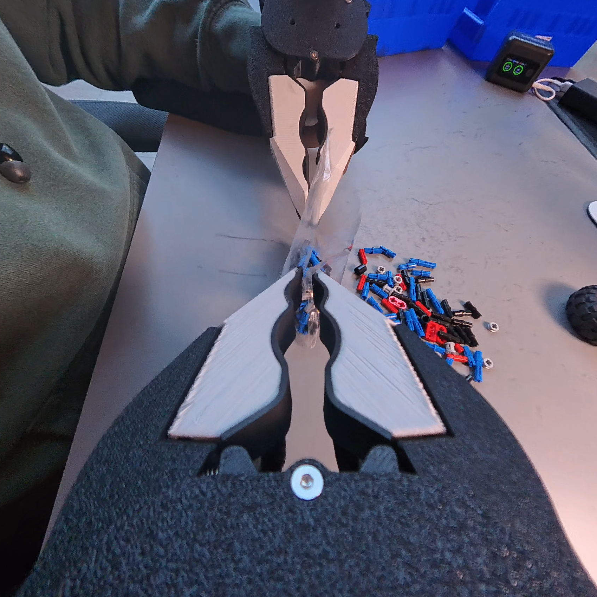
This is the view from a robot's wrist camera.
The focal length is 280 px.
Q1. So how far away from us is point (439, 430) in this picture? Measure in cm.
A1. 6.3 cm

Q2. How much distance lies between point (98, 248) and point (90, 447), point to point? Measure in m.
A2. 0.120 m

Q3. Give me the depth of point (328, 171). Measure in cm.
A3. 19.9 cm

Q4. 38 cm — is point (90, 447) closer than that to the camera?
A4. Yes

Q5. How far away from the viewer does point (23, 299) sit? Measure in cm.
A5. 14.9 cm

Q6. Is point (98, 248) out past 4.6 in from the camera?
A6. Yes

